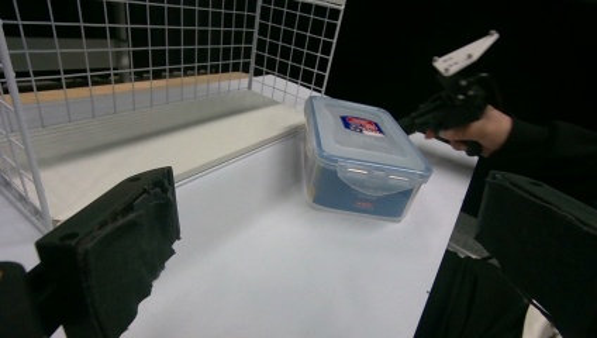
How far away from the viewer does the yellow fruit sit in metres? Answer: can't see any yellow fruit
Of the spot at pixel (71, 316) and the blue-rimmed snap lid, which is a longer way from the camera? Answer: the blue-rimmed snap lid
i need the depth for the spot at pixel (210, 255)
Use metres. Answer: 0.243m
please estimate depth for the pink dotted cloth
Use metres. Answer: not in frame
